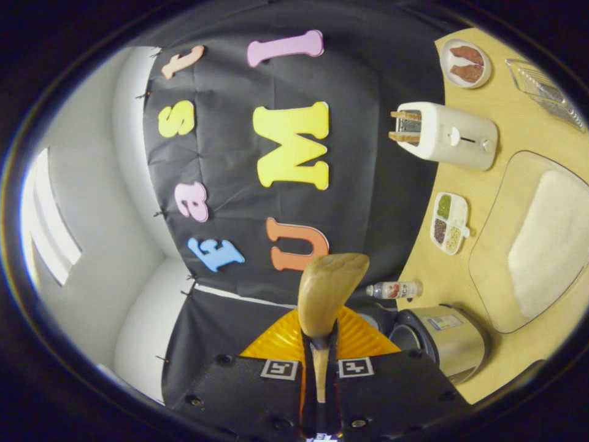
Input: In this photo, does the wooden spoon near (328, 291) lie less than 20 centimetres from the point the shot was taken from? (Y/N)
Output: Y
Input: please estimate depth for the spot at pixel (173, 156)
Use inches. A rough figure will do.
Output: Depth: 33 inches.
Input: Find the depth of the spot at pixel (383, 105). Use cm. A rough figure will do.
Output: That's 47 centimetres.
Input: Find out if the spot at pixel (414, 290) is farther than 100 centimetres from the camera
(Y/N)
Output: N
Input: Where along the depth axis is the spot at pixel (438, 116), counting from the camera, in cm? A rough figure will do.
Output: It's 23 centimetres away.
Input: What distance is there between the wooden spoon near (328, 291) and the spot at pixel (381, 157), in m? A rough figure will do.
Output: Just about 0.62 metres.
